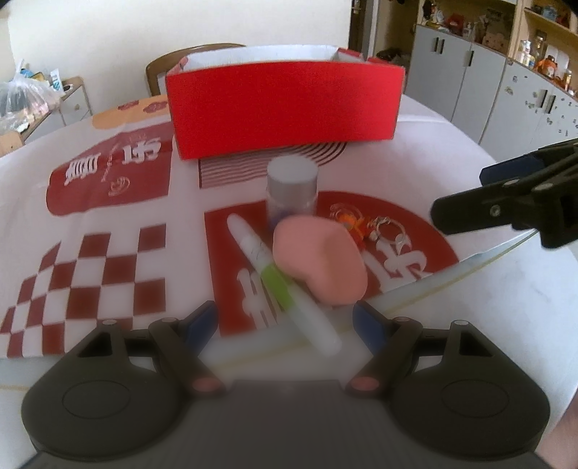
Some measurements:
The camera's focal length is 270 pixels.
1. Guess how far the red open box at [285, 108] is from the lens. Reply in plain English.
Relative to the camera, the red open box at [285, 108] sits at a depth of 276mm.
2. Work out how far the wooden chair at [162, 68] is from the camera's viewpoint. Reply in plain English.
The wooden chair at [162, 68] has a depth from the camera of 873mm.
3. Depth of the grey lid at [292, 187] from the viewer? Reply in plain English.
The distance from the camera to the grey lid at [292, 187] comes out to 186mm.
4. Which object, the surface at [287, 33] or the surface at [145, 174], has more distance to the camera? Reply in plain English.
Of the surface at [287, 33] and the surface at [145, 174], the one with the larger depth is the surface at [287, 33].
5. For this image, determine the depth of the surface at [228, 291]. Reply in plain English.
Measured from the camera, the surface at [228, 291] is 201mm away.
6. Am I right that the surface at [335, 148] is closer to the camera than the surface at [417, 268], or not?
no
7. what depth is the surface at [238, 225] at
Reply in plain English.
The scene depth at the surface at [238, 225] is 229mm.
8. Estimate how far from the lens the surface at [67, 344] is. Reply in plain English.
By my estimate, the surface at [67, 344] is 151mm from the camera.
